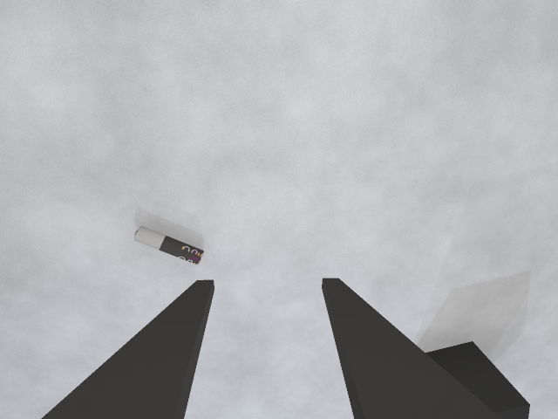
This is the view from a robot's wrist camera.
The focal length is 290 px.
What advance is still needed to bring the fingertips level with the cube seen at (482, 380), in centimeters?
6.4 cm in the pointing direction.
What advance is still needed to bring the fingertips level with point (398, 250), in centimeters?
10.1 cm in the pointing direction.
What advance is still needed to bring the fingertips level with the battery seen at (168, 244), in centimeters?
8.5 cm in the pointing direction.
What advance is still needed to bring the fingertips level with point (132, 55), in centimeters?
10.0 cm in the pointing direction.
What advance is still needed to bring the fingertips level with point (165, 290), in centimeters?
9.2 cm in the pointing direction.
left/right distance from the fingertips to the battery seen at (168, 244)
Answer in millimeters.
Estimate: 66 mm left.
